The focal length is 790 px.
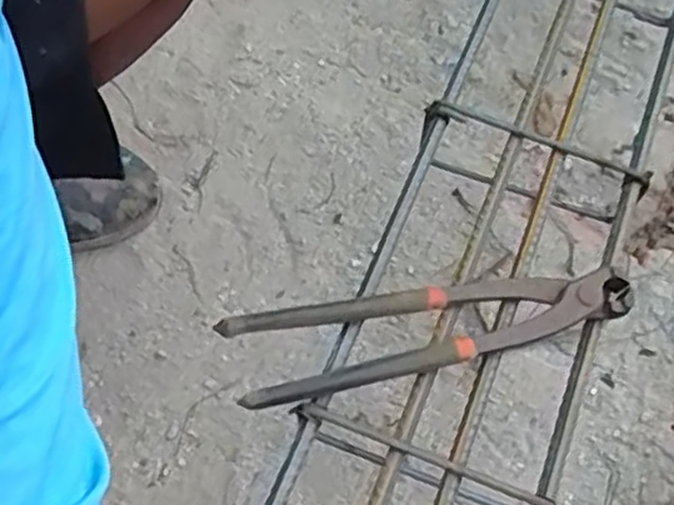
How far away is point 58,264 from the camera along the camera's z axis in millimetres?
347

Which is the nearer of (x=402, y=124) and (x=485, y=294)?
(x=485, y=294)

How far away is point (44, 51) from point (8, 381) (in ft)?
0.476

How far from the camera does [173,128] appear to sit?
0.684 meters

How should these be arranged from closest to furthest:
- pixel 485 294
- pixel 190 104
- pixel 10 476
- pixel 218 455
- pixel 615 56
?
1. pixel 10 476
2. pixel 485 294
3. pixel 218 455
4. pixel 190 104
5. pixel 615 56

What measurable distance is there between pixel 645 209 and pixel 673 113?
11.1cm

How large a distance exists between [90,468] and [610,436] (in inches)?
16.10

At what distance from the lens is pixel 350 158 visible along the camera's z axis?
687 mm

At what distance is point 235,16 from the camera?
0.765 m

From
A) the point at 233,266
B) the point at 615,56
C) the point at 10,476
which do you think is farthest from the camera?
the point at 615,56

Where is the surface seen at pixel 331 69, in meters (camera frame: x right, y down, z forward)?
(-0.005, -0.173, 0.744)

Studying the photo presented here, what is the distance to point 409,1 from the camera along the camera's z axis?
801 millimetres

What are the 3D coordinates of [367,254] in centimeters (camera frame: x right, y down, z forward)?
(2.4, 0.1, 64.2)

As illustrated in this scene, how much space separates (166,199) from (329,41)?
23.5cm

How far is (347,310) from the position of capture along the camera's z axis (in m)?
0.433

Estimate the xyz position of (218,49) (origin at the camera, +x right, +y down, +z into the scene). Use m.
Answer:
(-0.110, -0.189, 0.732)

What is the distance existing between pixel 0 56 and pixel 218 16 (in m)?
0.481

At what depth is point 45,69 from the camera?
359 millimetres

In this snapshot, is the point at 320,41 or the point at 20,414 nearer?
the point at 20,414

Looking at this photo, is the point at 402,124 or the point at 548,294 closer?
the point at 548,294

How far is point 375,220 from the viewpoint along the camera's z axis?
2.162ft

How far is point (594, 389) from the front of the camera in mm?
628

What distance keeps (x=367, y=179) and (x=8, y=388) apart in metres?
0.402
